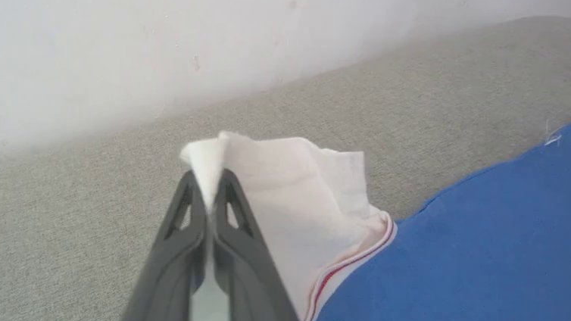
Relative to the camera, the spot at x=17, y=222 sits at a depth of 25.2 cm.
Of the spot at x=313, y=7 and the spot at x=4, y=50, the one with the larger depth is the spot at x=313, y=7.
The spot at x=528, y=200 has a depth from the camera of 30.1 cm.
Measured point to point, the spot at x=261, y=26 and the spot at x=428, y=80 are 19.0 cm apart.
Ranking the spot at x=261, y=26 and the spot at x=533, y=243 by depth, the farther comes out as the spot at x=261, y=26.
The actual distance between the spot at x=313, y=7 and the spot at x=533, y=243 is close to 31.9 cm.
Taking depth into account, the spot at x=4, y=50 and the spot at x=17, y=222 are 17.3 cm apart.
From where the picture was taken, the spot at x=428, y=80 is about 41.3 cm away.
